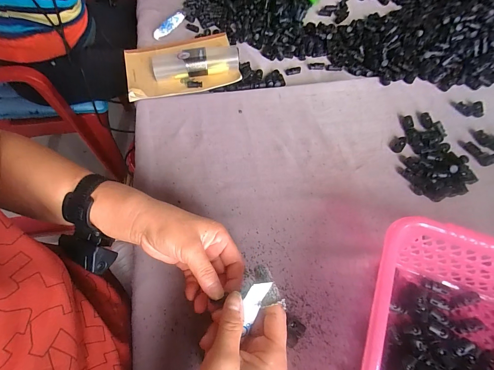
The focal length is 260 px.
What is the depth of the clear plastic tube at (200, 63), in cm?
48.1
